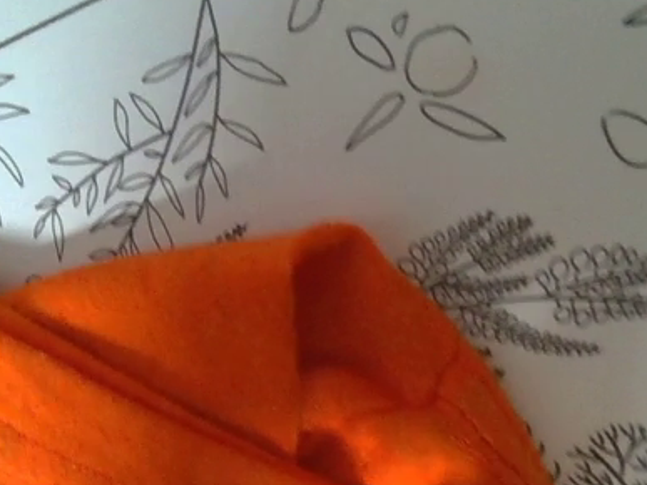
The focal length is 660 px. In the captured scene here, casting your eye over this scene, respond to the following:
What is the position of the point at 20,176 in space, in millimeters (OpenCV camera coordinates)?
(-46, -10, 98)

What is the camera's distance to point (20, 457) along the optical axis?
0.10 m

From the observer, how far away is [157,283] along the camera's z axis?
0.09 m

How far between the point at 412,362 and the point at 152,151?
46 mm

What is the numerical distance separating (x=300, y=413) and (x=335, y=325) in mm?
14

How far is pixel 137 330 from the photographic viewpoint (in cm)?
9.3

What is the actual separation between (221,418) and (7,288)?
1.65 inches

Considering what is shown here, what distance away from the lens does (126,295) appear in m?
0.09

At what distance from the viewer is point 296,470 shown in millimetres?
91

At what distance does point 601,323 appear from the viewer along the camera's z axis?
8.1cm

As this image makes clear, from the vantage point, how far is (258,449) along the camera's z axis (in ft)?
0.30

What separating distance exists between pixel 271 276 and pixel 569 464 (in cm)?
4.7

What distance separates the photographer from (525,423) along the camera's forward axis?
87 mm

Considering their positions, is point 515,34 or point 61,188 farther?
point 61,188

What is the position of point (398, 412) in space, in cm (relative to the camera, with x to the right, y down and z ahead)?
(1.0, 2.3, 8.6)

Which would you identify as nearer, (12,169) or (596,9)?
(596,9)

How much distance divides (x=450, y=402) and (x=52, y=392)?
0.193ft

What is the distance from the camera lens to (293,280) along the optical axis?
0.287 feet

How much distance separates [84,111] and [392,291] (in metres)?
0.05

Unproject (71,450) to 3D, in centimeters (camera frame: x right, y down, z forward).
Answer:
(-3.9, 3.2, 9.7)
